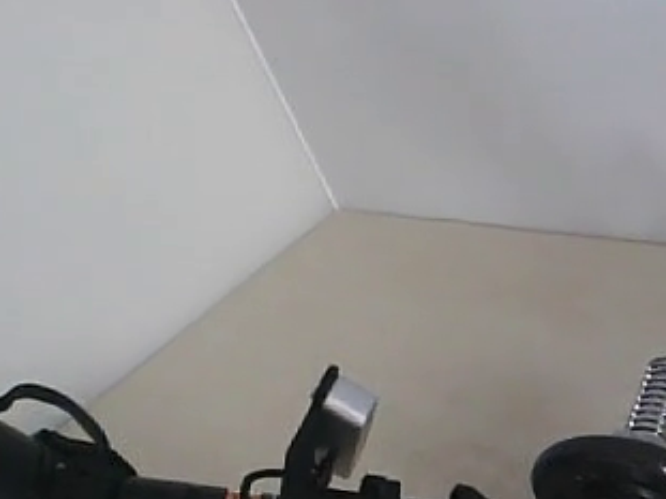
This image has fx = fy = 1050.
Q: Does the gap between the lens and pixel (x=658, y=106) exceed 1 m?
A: No.
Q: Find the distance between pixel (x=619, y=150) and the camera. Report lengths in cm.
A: 81.4 cm.
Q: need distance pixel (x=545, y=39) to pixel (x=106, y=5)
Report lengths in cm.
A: 41.2 cm.
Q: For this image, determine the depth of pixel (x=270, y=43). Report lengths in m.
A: 1.080 m.
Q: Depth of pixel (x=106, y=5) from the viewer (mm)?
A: 974 mm.
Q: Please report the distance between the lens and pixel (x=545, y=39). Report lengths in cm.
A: 79.6 cm.
